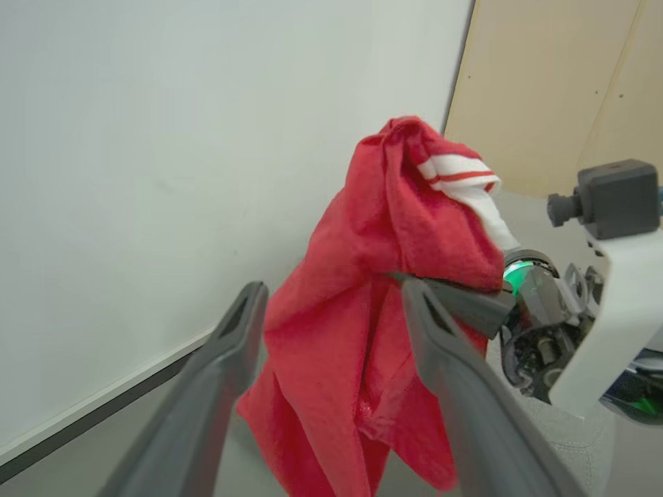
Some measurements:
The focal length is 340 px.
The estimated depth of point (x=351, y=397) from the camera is 21.3 centimeters.
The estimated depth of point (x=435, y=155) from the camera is 19.5 centimeters.
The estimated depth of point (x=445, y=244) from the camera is 19.1 centimeters.
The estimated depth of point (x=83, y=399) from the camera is 59.2 centimeters.
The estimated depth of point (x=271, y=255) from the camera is 91.0 centimeters.
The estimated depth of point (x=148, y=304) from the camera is 65.0 centimeters.
